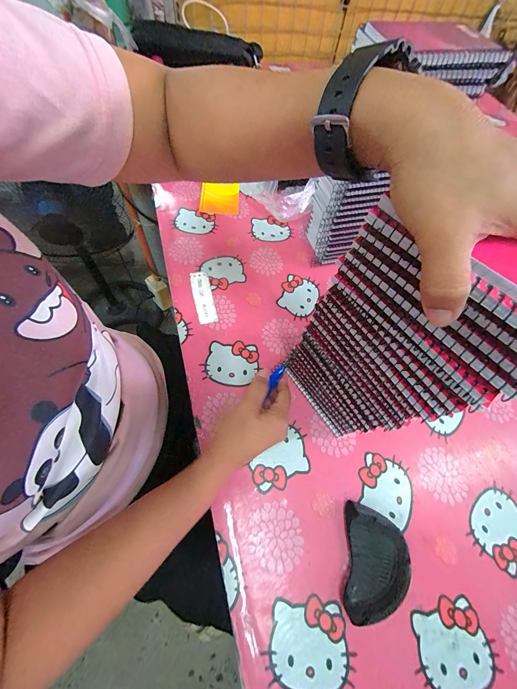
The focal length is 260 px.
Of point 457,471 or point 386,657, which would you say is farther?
point 457,471

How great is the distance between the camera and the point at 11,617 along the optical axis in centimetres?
19.3

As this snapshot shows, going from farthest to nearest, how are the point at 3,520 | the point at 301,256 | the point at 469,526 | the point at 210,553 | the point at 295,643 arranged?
the point at 301,256 > the point at 210,553 > the point at 469,526 > the point at 295,643 > the point at 3,520

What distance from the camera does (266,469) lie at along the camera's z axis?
0.337 metres

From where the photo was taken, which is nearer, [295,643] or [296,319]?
[295,643]

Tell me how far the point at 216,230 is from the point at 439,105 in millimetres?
458

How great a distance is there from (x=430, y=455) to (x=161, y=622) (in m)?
1.090

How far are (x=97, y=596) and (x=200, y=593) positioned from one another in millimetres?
224

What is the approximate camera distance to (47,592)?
0.678ft

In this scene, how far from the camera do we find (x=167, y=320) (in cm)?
129.8

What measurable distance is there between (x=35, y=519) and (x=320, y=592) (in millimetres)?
296

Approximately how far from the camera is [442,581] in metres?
0.299

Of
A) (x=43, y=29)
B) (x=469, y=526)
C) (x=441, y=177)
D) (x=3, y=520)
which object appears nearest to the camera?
(x=441, y=177)

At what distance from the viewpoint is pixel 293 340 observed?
0.423 metres

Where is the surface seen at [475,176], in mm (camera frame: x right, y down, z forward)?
(97, -75, 118)

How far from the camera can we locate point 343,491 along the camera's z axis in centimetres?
33.3

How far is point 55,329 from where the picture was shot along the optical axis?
208 millimetres

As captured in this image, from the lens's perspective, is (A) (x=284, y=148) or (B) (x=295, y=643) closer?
(A) (x=284, y=148)

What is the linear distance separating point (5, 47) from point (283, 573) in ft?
1.583

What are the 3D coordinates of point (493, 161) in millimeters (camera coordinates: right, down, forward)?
(104, -81, 116)

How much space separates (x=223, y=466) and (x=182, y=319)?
24.9cm

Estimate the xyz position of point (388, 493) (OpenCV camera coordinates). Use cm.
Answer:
(16.7, 19.1, 33.6)

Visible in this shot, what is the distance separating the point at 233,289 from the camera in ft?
1.514
